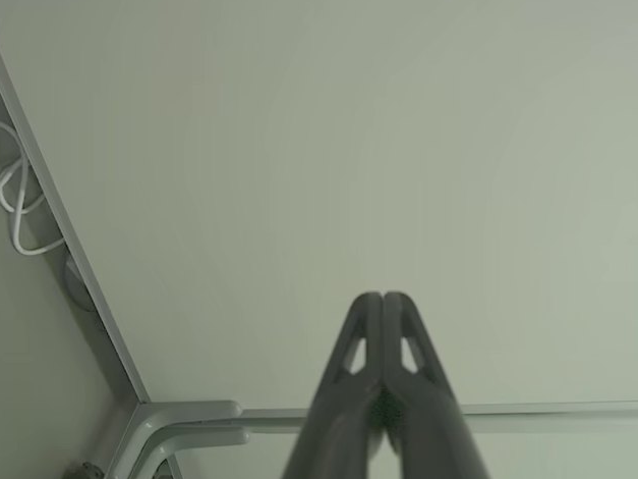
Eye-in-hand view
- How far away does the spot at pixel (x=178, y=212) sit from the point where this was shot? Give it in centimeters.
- 73.5 centimeters.
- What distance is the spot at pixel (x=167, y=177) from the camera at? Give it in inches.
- 27.9 inches.
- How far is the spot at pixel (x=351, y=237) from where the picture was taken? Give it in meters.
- 0.719 meters.
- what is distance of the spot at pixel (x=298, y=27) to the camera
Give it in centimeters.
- 58.9 centimeters.
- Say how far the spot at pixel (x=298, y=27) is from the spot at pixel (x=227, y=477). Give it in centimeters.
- 88.4 centimeters.
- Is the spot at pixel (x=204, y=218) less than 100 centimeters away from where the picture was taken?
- Yes.
